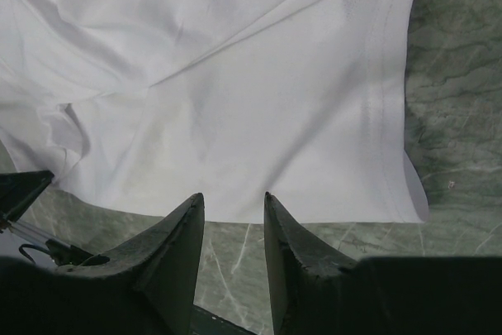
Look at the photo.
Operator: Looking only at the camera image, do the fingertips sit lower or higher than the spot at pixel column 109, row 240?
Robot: higher
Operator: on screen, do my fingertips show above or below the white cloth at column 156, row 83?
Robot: below
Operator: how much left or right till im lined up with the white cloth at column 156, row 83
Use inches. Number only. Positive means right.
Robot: -2.6
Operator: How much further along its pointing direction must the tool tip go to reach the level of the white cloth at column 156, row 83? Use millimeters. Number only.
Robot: 131
